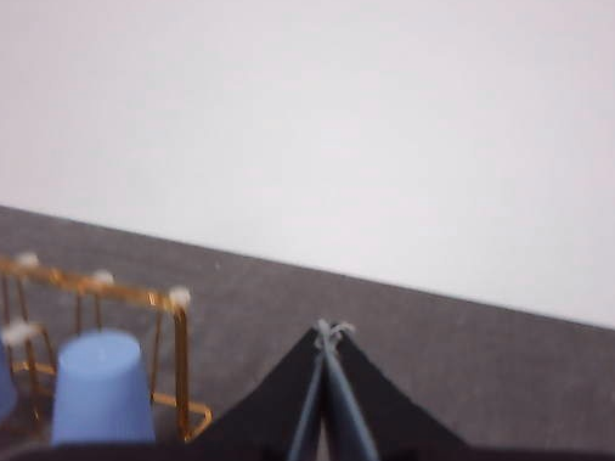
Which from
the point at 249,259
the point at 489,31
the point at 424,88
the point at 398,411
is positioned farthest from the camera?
the point at 249,259

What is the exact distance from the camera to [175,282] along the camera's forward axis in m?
0.80

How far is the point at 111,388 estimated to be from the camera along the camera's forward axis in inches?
15.78

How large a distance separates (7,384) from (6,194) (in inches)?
23.08

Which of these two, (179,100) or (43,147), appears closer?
(179,100)

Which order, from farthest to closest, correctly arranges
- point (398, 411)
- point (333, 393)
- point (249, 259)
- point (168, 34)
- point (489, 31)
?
point (249, 259) → point (168, 34) → point (489, 31) → point (333, 393) → point (398, 411)

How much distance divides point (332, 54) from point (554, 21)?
28.5 centimetres

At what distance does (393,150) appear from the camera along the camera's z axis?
78.4 centimetres

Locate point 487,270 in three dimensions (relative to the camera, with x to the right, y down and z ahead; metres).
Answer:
(0.272, 0.061, 0.815)

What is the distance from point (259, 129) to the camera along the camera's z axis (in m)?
0.82

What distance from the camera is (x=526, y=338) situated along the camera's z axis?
29.01 inches

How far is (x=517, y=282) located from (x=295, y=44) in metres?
0.47

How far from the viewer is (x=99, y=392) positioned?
1.305 ft

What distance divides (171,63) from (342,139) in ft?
0.90

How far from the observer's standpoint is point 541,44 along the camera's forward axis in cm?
68.7

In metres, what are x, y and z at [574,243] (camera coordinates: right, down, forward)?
(0.380, 0.019, 0.769)

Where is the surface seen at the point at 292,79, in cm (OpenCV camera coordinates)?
(-2.1, -21.4, 78.2)

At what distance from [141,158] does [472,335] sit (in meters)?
0.57

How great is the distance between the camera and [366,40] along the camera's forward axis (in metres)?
0.74

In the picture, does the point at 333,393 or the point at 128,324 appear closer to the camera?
the point at 333,393

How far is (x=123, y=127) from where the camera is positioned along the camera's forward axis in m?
0.88

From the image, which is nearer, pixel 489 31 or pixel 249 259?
pixel 489 31

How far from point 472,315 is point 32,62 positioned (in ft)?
2.52
